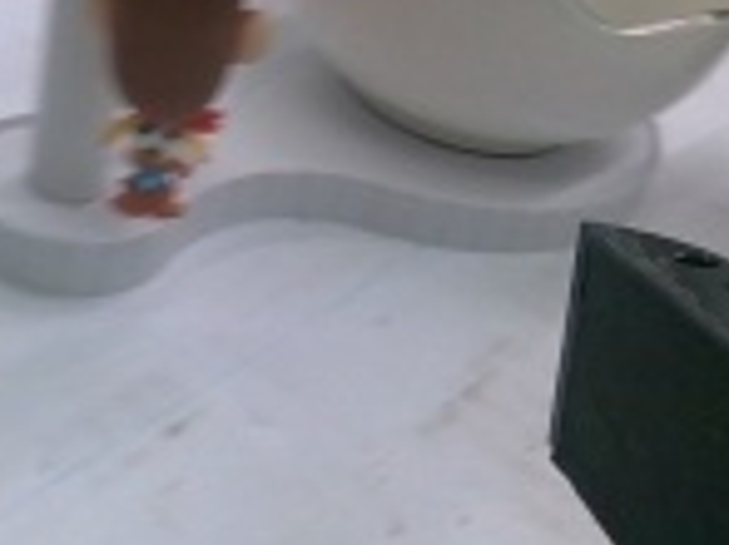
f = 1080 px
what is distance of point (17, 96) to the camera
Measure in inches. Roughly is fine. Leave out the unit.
12
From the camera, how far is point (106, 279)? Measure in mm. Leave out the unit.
247
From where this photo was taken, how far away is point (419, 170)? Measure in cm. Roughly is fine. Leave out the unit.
31
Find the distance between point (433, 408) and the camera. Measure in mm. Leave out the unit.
254
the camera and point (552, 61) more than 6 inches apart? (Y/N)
Y
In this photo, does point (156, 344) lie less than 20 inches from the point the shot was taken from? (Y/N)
Y
